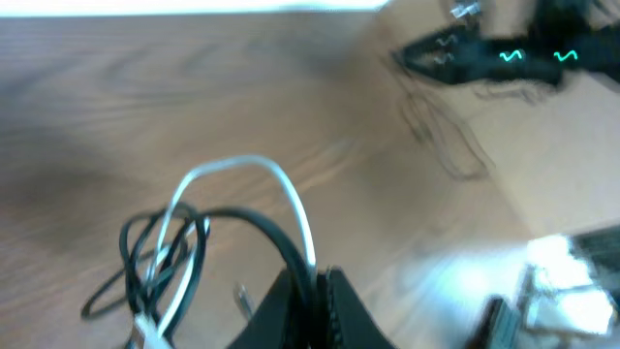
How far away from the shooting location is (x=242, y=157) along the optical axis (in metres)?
0.44

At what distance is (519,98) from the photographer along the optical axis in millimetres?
790

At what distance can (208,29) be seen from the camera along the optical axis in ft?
1.67

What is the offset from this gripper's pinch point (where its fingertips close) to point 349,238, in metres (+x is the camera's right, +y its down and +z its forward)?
(0.059, 0.067, 0.397)

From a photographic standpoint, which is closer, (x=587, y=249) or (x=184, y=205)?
(x=184, y=205)

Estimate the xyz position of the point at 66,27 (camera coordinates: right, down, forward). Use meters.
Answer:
(-0.298, -0.178, 0.377)

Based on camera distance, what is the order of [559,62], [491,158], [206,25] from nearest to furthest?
[559,62] < [206,25] < [491,158]

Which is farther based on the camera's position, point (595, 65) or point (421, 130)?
point (421, 130)

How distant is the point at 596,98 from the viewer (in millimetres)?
699

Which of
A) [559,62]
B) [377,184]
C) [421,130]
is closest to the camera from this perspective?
[559,62]

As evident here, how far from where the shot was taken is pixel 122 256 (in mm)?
312

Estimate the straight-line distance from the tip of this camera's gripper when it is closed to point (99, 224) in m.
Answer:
0.30

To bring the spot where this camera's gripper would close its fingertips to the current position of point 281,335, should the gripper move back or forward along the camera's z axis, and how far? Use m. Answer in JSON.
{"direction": "back", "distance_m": 0.036}

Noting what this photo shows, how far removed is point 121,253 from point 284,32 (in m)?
0.49

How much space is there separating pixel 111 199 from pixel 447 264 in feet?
1.86

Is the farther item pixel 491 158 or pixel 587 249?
pixel 587 249

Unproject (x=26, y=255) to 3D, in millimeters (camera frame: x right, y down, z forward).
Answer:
(-250, 71, 273)

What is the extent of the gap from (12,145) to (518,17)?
942 mm

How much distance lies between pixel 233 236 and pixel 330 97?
0.35 m

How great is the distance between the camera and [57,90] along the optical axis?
34.2cm

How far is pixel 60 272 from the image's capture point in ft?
0.92

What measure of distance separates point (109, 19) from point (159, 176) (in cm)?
23.3

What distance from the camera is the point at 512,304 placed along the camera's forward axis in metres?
0.67

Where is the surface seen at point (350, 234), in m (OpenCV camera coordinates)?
(0.060, 0.094, 0.498)

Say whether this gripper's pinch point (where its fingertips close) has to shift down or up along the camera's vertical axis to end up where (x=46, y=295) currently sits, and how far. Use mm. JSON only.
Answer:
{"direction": "down", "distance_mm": 71}

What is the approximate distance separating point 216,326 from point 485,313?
0.53m

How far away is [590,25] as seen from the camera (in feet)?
1.15
